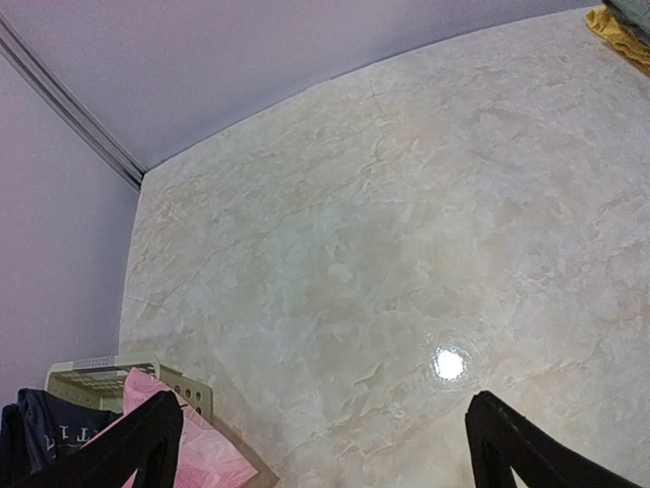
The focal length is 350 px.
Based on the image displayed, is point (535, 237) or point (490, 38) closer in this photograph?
point (535, 237)

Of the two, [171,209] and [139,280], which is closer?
[139,280]

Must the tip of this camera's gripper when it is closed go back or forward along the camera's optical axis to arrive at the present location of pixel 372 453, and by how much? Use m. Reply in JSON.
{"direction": "forward", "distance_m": 0.142}

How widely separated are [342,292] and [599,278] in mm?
239

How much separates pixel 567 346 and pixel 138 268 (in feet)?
1.684

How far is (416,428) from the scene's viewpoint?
23.4cm

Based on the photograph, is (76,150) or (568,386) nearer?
(568,386)

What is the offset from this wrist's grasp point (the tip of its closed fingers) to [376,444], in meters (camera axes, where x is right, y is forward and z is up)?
(0.042, 0.146, -0.110)

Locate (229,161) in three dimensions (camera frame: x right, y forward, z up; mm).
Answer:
(-139, 493, 115)

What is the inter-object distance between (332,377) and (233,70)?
0.467 m

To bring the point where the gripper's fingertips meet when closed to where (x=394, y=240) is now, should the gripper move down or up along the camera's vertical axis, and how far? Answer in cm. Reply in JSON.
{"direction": "up", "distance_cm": 5.1}

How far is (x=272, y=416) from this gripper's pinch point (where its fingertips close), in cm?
21.9

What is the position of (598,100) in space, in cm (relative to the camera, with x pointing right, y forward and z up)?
(35.2, 31.9, 17.7)

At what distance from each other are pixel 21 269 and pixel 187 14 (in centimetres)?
41.8

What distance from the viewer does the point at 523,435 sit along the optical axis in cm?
6.4

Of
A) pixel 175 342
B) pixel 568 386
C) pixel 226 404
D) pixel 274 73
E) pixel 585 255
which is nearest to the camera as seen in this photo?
pixel 568 386

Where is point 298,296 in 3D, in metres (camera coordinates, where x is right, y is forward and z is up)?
(-0.024, 0.334, -0.056)

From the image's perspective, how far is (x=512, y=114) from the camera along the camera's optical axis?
0.356m

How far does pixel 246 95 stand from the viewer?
53.5 cm

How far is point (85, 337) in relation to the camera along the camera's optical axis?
39.0cm

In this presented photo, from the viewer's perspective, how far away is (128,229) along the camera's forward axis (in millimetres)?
561

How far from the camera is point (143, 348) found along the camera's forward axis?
1.213 ft

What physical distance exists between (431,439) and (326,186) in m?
0.285

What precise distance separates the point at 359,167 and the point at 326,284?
146mm

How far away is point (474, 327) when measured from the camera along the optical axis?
0.850 ft

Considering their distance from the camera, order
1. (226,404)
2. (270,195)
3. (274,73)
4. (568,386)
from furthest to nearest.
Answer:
(274,73), (270,195), (226,404), (568,386)

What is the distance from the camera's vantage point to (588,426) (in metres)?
0.182
